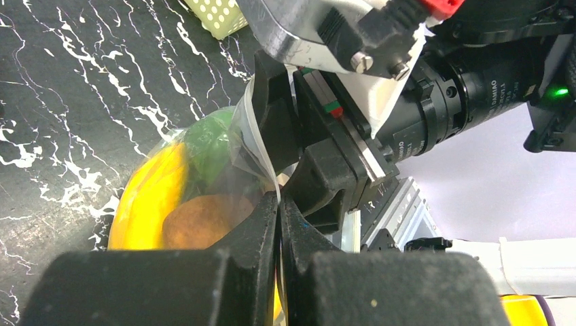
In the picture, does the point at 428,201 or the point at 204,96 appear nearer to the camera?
the point at 204,96

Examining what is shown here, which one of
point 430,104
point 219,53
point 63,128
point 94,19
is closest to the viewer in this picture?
point 430,104

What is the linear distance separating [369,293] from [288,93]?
130 mm

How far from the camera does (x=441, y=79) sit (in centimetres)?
14.9

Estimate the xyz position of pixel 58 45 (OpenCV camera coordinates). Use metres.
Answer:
(-0.237, -0.127, 0.307)

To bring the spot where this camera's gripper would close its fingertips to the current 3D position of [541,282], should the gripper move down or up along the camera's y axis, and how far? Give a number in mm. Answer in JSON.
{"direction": "down", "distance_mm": 108}

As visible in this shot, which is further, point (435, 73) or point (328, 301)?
point (435, 73)

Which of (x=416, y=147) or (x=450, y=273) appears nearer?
(x=450, y=273)

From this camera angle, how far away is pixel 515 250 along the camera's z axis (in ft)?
1.101

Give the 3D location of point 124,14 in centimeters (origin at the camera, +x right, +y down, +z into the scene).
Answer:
(-19.9, -19.1, 36.6)

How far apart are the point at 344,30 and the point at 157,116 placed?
1.050 ft

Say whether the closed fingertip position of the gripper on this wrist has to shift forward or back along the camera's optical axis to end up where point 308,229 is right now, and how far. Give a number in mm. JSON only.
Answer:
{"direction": "back", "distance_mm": 54}

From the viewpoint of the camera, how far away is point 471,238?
0.683m

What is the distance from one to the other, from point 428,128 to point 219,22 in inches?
14.63

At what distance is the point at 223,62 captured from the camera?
44.4 cm

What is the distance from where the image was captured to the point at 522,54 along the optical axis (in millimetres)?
150

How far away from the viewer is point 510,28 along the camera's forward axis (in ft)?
0.406

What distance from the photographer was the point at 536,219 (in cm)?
58.4

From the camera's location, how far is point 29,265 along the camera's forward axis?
0.794 ft

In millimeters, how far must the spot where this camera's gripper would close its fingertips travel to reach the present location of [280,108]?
49

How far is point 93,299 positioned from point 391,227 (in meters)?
0.622

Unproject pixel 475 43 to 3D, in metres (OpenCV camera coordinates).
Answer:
(0.088, -0.056, 0.132)

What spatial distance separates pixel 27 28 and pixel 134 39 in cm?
10.3

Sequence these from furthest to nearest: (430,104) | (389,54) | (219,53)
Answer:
(219,53), (430,104), (389,54)

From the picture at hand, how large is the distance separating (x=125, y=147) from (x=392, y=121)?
0.934 feet

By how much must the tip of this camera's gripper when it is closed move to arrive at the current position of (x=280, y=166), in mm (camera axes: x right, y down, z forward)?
(1, -18, 62)

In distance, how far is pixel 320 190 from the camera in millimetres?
123
